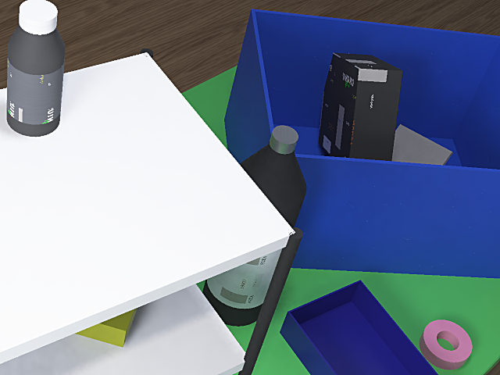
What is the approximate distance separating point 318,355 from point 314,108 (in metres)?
0.47

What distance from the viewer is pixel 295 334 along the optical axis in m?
1.21

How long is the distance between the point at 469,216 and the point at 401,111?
30.4cm

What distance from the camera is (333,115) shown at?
55.48 inches

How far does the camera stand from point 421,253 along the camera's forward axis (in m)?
1.33

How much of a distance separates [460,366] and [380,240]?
0.20 m

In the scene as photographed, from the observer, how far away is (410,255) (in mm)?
1333

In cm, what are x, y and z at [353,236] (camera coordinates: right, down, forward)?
(14.2, 6.7, 128.9)

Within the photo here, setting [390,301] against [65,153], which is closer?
[65,153]

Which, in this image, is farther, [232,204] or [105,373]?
[105,373]

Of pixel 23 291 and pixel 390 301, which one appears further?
pixel 390 301

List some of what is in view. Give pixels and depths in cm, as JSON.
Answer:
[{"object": "box", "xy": [360, 107], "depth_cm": 128.3}]

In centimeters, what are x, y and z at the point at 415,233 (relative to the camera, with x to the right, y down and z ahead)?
(22.9, 6.3, 129.7)

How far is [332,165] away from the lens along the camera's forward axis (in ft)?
3.87

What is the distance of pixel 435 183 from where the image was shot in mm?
1226

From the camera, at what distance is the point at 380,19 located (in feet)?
9.44

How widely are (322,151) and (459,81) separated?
0.25 metres

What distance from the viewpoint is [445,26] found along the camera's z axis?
2924 millimetres
